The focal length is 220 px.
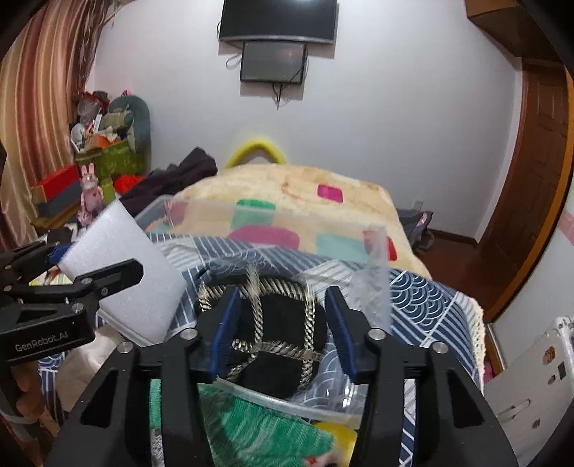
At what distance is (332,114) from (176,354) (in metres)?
1.509

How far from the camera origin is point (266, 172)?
725 millimetres

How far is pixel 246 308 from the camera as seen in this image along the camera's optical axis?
0.180 meters

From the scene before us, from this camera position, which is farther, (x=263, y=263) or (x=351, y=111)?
(x=351, y=111)

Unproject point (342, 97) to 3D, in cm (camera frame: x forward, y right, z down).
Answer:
(117.9, 39.2, -90.8)

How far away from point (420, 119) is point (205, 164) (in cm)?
142.3

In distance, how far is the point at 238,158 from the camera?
1468 mm

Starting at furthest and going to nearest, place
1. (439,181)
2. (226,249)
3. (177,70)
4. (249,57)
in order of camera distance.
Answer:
(439,181) → (177,70) → (249,57) → (226,249)

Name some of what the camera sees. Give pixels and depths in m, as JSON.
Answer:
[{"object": "blue wave-patterned cloth", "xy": [423, 298], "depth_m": 0.206}]

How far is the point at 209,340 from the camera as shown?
0.075m

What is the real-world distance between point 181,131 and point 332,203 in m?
1.365

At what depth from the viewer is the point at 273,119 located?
4.326 feet

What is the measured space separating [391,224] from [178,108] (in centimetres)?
157.9

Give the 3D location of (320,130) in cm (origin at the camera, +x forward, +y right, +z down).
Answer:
(132.6, 26.1, -71.7)

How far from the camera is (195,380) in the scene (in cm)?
6.0

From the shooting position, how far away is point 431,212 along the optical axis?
1324 mm

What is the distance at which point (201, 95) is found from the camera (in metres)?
1.245
